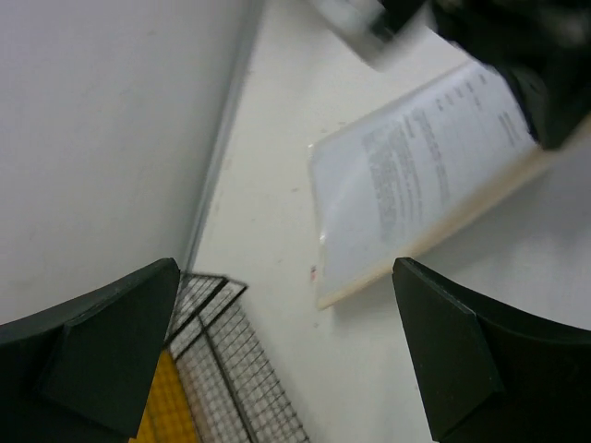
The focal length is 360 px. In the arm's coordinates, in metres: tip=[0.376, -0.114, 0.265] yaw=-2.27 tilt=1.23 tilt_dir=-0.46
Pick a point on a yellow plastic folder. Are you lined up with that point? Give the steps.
Yellow plastic folder: at (167, 422)
Spot straight below the gripper: (442, 301)
Gap right in the image ≈ -0.353 m
Gap up in the image ≈ -0.147 m
Image right, in the arm's axes = (cos(yaw), sin(yaw)) = (cos(-2.27), sin(-2.27)) = (-0.644, -0.765)
Image up, in the arm's axes = (-sin(yaw), cos(yaw)) = (0.765, -0.644)
Move = gap right × image right + gap up × image up = -0.353 × (-0.644, -0.765) + (-0.147) × (0.765, -0.644) = (0.115, 0.365) m
New position = tip + move = (0.376, -0.114) + (0.115, 0.365) = (0.491, 0.251) m
Distance to move = √(0.115² + 0.365²) = 0.383 m
Lined up (within 0.02 m)? 0.383 ≥ 0.02, so no
